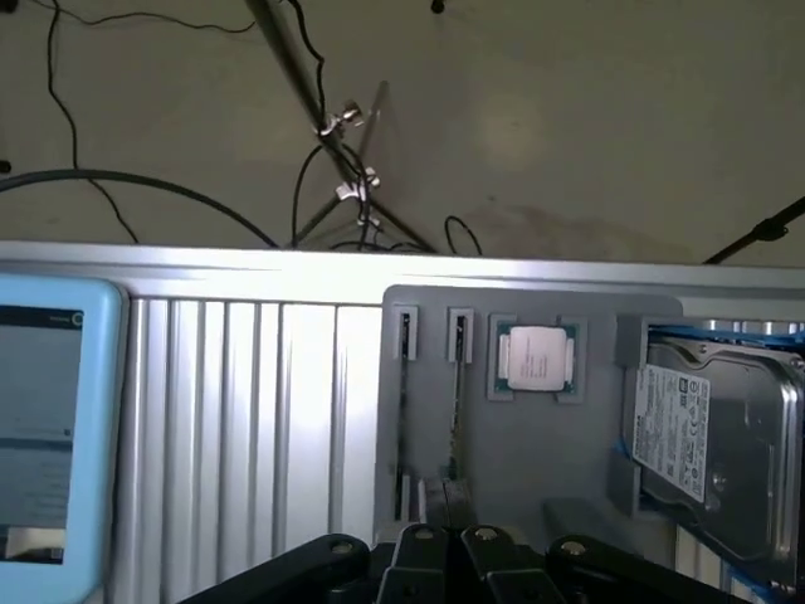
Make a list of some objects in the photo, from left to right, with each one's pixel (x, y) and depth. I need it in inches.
light blue tablet: [62, 340]; 12.4 in
black metal tripod stand: [271, 37]; 13.2 in
gray plastic tray: [523, 452]; 13.4 in
CPU processor: [528, 357]; 12.9 in
silver hard drive: [746, 510]; 8.4 in
black metal tripod stand: [774, 228]; 29.1 in

